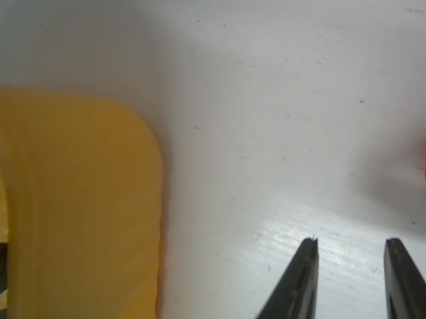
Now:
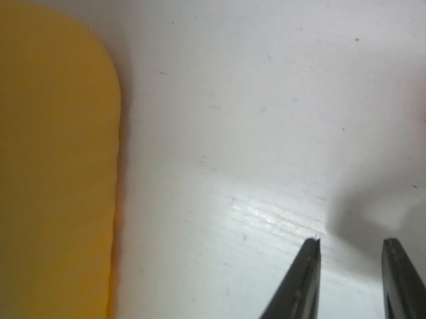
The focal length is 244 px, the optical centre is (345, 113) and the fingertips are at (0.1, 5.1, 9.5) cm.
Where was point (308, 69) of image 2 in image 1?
[321, 125]
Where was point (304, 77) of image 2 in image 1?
[318, 131]
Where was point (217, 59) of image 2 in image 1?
[244, 116]
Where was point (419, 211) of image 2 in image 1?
[417, 244]
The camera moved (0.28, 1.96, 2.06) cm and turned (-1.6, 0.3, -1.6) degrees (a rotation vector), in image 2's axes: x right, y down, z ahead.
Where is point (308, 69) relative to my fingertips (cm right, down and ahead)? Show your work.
In image 1: (321, 125)
Lens distortion: small, but non-square pixels can throw off triangulation
Depth ≈ 10.4 cm
Right of the camera ≈ -1.6 cm
Down from the camera ≈ -1.7 cm
From the fingertips = (right, down, depth) - fingertips = (-1.6, -1.7, 10.4) - (0.1, 5.1, 9.5) = (-1.7, -6.8, 0.9) cm
Between the fingers? no
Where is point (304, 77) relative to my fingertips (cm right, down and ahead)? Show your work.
In image 1: (318, 131)
Lens distortion: small
With the camera's turn undone = (318, 131) rotated by (1.6, -0.3, 1.6) degrees = (316, 123)
Shift in y = 123 - 77 = 46 px
Pixels from centre = 123 - 113 = 10 px
Depth = (focal length × move down - pixels from centre × move ahead) / shift = (244 × 1.96 - 10 × 2.06) / 46 = (478.24 - 20.6) / 46 = 457.64 / 46 = 9.9 cm
Right of the camera = (x - centre x) × depth / focal length = (304 - 345) × 9.9 / 244 = -1.7 cm
Down from the camera = (y - centre y) × depth / focal length = (77 - 113) × 9.9 / 244 = -1.5 cm
From the fingertips = (right, down, depth) - fingertips = (-1.7, -1.5, 9.9) - (0.1, 5.1, 9.5) = (-1.8, -6.6, 0.4) cm
Between the fingers? no
